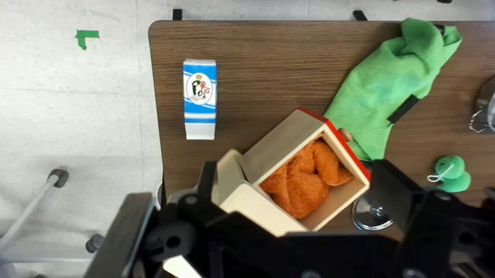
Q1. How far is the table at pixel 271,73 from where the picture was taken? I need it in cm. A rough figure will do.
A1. 38

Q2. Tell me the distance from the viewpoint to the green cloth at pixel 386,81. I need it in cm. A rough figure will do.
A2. 37

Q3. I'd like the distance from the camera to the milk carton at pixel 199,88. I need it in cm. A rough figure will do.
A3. 33

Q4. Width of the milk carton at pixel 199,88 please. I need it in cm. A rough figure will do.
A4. 4

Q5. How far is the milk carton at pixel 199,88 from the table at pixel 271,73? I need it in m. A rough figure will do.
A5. 0.10

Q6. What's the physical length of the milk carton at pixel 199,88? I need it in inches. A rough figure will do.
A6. 4

